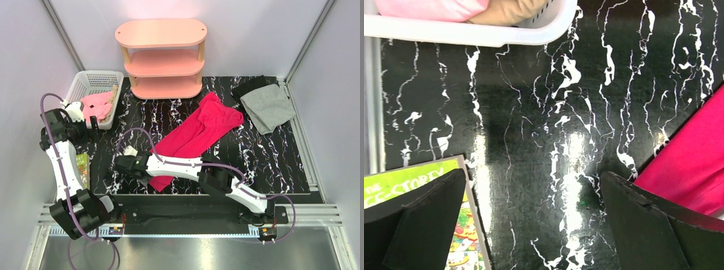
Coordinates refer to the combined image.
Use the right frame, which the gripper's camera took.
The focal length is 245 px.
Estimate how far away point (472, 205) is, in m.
0.306
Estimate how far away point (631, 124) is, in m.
0.332
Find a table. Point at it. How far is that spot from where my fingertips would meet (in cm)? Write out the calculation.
Where the fingertips would meet: at (532, 178), depth ≈ 14.9 cm
Table: at (541, 88), depth ≈ 31.6 cm
Forward = object depth - fingertip depth = 31.6 - 14.9 = 16.7 cm
Right of the fingertips ≈ 0.9 cm
Down from the fingertips ≈ -9.5 cm
Distance = √(forward² + right² + down²) = √(16.7² + 0.9² + (-9.5)²) = 19.2 cm
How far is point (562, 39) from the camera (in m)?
0.314
